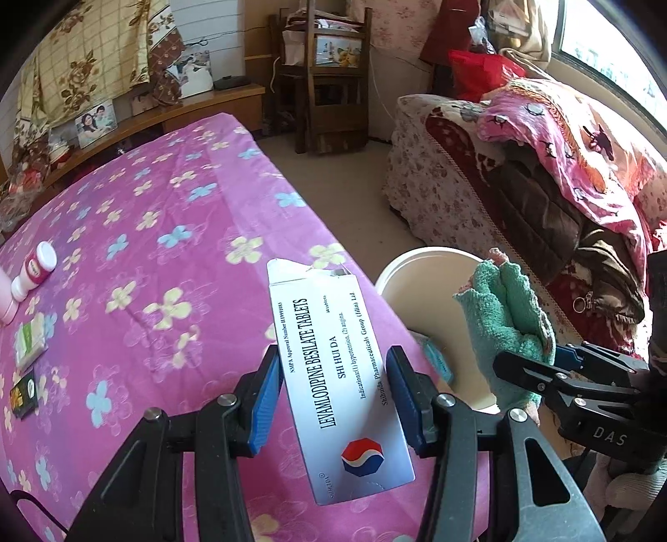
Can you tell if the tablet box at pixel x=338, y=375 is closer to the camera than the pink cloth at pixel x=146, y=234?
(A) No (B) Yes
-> B
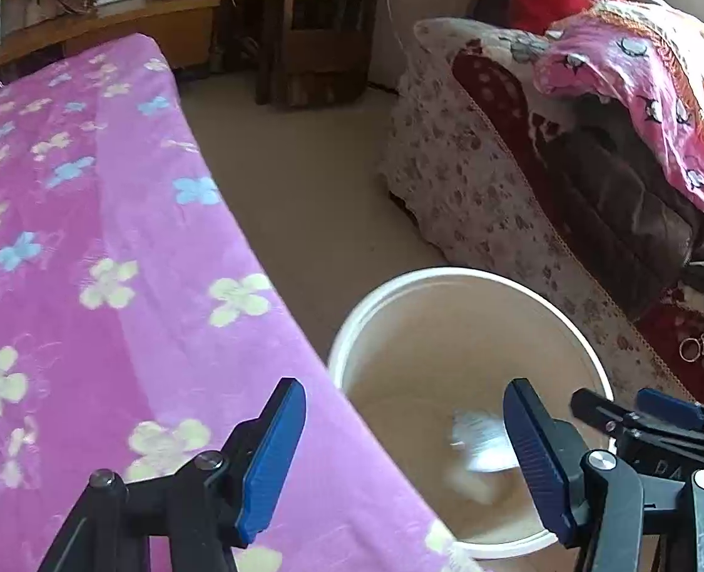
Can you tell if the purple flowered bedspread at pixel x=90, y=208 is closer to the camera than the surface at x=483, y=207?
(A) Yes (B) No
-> A
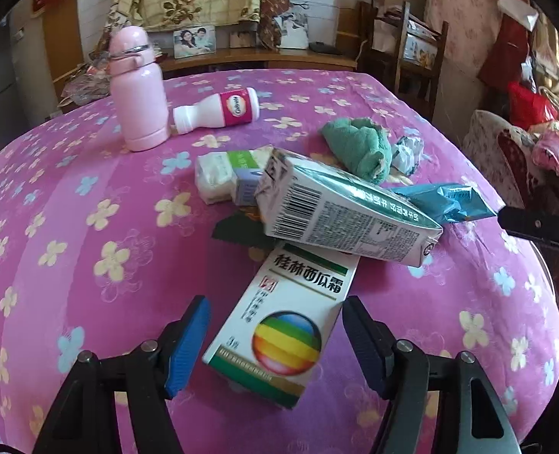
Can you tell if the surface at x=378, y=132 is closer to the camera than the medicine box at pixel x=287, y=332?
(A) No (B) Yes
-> A
